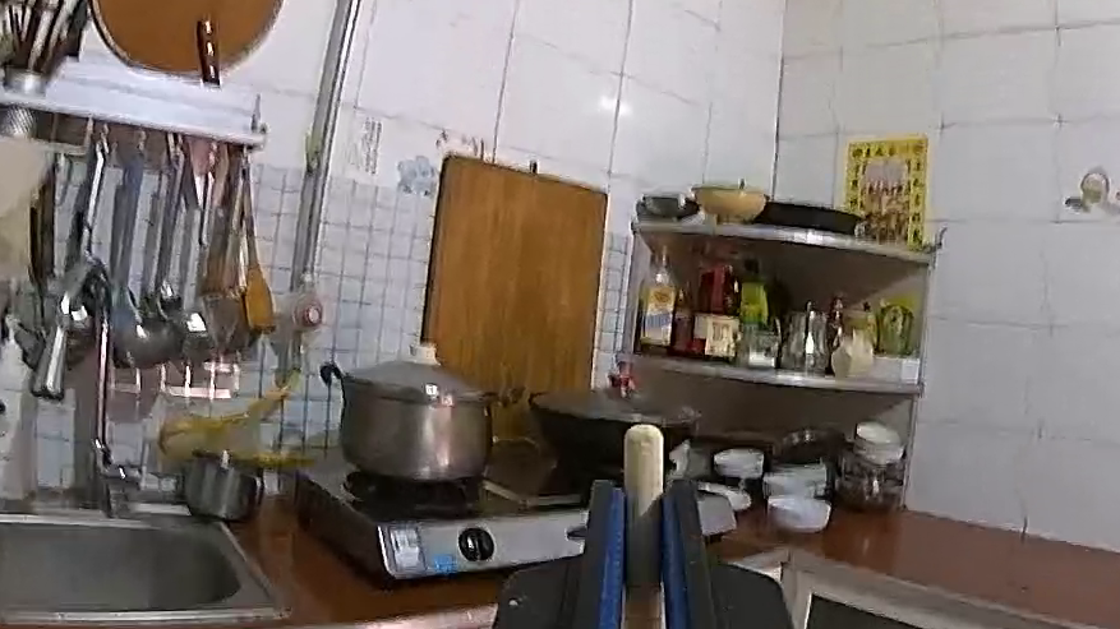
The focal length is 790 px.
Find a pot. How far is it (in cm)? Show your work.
Pixel: (418, 424)
Edge pixels: (400, 359), (425, 482)
Apparent span = sqrt((425 - 400)**2 + (482 - 359)**2) = 126 px
True span ~ 18.8 cm
Depth = focal length * true span / apparent span = 790 * 18.8 / 126 = 117.9 cm
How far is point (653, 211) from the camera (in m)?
1.909
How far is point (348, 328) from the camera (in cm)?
142.9
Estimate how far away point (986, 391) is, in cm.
177.5
